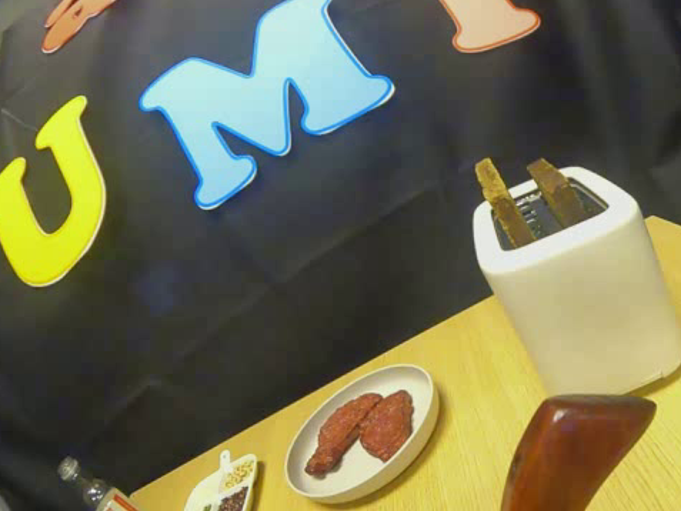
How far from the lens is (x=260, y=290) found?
769 millimetres

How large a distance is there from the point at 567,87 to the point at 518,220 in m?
0.557

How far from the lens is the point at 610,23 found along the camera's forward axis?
62.0 centimetres

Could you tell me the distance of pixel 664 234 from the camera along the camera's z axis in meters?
0.460

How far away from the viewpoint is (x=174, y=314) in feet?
2.561

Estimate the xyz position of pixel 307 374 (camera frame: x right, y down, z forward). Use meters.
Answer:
(-0.064, 0.228, 0.785)

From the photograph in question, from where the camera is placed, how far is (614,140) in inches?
26.90

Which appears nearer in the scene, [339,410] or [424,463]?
[424,463]

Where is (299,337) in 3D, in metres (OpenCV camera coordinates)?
(-0.074, 0.152, 0.777)

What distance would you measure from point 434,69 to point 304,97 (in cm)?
21.2

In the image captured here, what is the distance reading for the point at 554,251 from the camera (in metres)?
0.258

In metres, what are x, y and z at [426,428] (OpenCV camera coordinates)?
(0.074, 0.182, 0.394)

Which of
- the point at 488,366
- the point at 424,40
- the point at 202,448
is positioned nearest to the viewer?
the point at 488,366

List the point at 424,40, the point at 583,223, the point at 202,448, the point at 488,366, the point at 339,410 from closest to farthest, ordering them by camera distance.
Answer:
the point at 583,223 < the point at 488,366 < the point at 339,410 < the point at 424,40 < the point at 202,448

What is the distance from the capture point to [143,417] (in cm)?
81.1

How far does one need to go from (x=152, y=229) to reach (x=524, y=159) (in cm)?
64.4

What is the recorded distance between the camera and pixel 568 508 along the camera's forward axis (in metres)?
0.080

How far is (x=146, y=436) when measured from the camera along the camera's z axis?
2.681ft

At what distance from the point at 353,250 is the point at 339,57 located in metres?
0.369

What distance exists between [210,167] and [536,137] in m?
0.540

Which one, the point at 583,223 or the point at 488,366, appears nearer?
the point at 583,223

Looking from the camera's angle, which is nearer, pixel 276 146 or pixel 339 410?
pixel 339 410

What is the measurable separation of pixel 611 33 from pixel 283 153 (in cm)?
59.6
